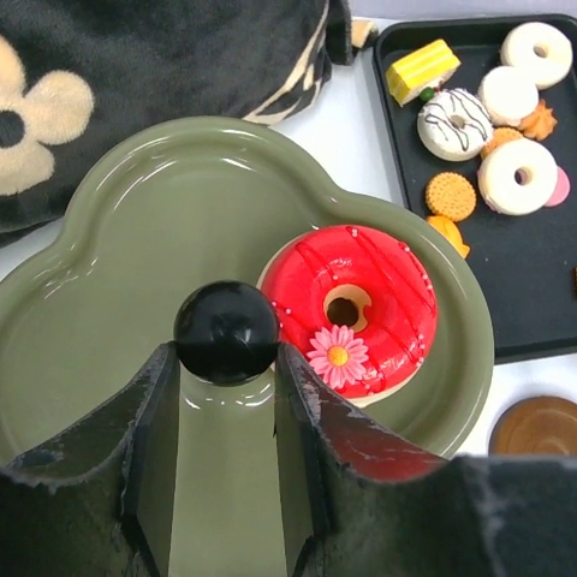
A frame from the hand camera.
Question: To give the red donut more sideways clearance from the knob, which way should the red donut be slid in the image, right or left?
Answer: right

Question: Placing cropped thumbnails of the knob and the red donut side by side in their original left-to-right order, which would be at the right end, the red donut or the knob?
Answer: the red donut

